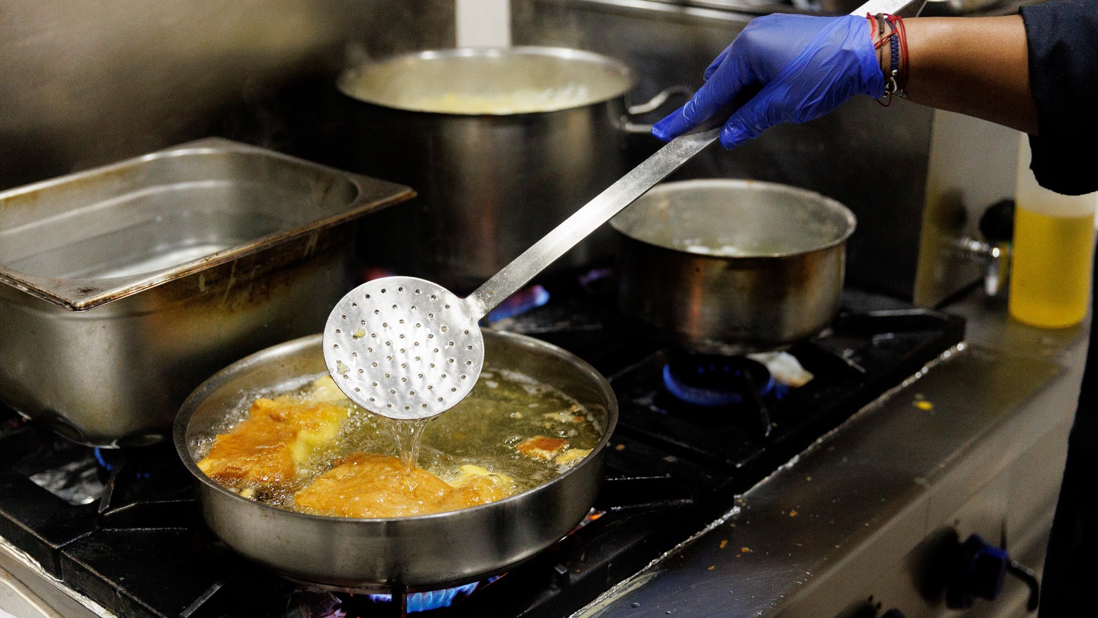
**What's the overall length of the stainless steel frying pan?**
close to 27.8 centimetres

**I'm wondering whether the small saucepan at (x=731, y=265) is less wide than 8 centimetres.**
No

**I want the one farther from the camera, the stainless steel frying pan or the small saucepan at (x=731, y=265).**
Looks like the small saucepan.

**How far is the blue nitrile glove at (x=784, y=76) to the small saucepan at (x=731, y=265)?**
Around 20.8 centimetres, point to point.

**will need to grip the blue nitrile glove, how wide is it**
It's about 8.7 centimetres across.

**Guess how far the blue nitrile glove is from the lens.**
The depth is 119.6 centimetres.

